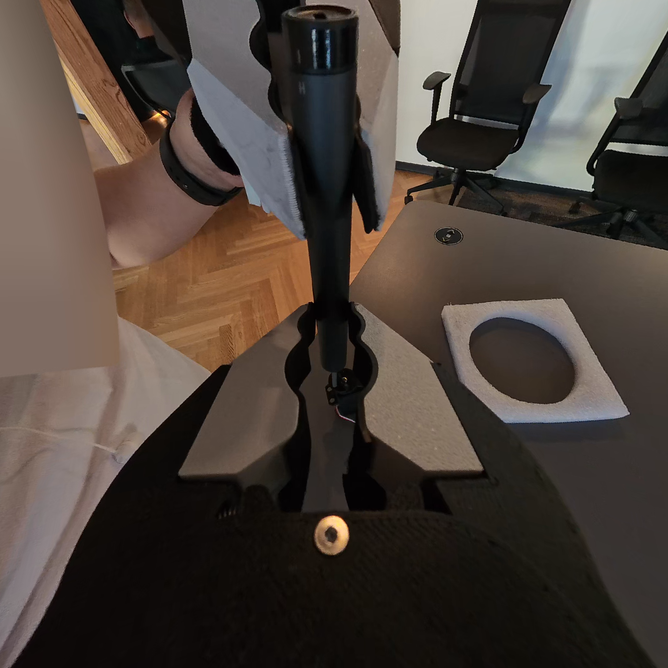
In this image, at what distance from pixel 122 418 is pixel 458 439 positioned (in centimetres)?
24.3

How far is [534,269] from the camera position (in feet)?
1.082

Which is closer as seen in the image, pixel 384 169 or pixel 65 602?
pixel 65 602

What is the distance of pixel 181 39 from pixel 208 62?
0.014 meters

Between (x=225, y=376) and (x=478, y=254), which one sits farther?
(x=478, y=254)

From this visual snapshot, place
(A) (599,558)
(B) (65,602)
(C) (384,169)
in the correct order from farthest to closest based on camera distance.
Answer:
(A) (599,558) → (C) (384,169) → (B) (65,602)

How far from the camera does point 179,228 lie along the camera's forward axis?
0.992ft

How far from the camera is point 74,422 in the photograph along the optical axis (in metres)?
0.199

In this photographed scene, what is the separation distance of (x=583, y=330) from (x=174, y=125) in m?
0.378

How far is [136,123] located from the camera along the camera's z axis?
5.556 feet

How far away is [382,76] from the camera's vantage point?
92mm

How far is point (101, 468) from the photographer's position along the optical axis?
0.670 ft

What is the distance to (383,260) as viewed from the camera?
36.4 centimetres

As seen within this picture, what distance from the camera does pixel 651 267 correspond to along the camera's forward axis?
0.313 metres

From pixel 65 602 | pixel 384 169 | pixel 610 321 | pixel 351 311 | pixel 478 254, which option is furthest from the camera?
pixel 478 254

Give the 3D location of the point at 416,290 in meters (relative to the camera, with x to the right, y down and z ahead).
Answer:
(0.094, -0.048, 0.331)

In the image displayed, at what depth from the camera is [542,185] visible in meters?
2.040

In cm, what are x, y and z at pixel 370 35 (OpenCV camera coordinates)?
(1.3, -10.2, 9.9)

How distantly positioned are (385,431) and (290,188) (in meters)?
0.069

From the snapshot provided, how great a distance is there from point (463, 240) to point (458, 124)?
1.992 metres

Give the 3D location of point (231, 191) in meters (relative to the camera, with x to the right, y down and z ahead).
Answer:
(-0.085, -0.119, 0.245)

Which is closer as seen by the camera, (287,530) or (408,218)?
(287,530)

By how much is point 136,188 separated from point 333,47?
285mm
